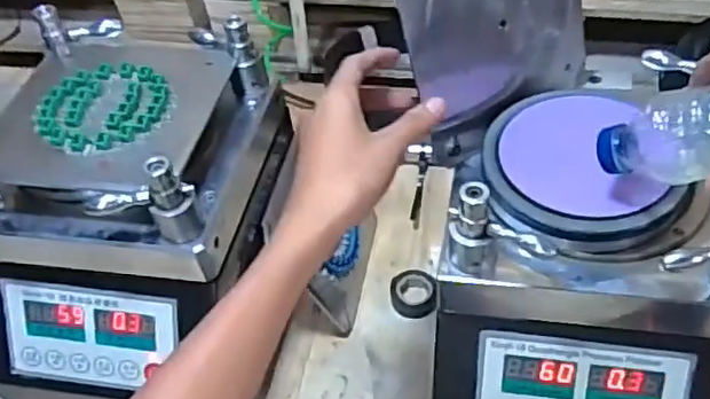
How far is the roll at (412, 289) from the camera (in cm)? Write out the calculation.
Opposite edges: (413, 269), (413, 319)
Actual size ≈ 5.4 cm
Size in pixels = 319 − 269 = 50 px
Focal length ≈ 690 px
Distance from the camera = focal length × actual size ÷ size in pixels = 690 × 5.4 ÷ 50 = 74.5 cm
